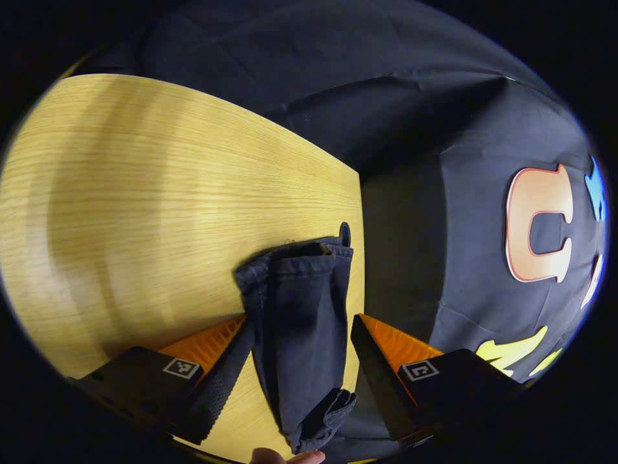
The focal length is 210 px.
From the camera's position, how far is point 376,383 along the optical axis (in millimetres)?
75

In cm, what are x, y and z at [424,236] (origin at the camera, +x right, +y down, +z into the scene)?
(22.8, 1.0, 36.2)

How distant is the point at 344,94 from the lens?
1.220 feet

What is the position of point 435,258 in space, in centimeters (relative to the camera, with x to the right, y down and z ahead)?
(25.1, 5.8, 35.2)

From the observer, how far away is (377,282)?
433mm

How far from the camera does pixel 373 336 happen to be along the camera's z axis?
4.09 inches

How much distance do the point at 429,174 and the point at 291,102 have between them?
1.224 ft

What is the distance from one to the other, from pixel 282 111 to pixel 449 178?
16.91 inches

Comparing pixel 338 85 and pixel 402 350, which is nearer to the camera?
pixel 402 350

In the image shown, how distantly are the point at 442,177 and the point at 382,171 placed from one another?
5.17 inches

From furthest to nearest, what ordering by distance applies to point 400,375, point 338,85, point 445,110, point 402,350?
point 338,85, point 445,110, point 402,350, point 400,375

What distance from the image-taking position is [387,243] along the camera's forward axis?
0.41m

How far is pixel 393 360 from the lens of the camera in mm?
77

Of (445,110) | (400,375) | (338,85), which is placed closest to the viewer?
(400,375)

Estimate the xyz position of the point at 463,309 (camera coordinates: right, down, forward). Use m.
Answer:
(0.335, 0.189, 0.324)

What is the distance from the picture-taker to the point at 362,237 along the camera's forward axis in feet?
1.43

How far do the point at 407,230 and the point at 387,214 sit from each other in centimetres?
5.7

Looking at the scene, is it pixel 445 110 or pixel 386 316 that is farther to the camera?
pixel 386 316

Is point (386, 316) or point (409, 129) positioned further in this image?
point (386, 316)

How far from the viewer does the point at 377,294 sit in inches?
17.09

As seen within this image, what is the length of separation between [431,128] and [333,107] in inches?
9.06

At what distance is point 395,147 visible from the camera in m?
0.38

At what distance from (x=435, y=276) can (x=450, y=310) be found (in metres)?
0.10
